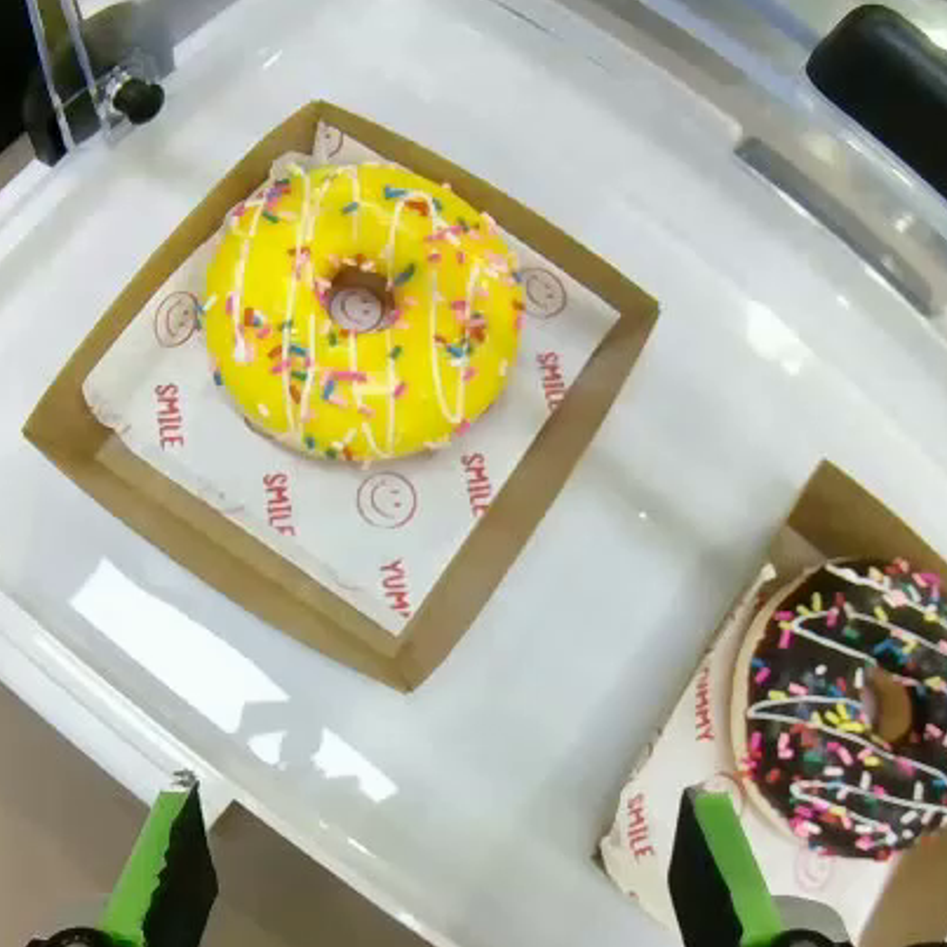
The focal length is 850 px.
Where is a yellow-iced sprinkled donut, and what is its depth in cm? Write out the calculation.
Position in the image: (365, 301)
Opposite edges: (215, 254), (505, 370)
Size in pixels = √((505 - 215)² + (370 - 254)²) = 312 px
Actual size ≈ 8.9 cm
Distance = focal length · actual size / size in pixels = 850 · 8.9 / 312 = 24.2 cm
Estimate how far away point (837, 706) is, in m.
0.218
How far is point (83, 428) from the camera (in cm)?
23.1
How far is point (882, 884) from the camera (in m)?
0.244
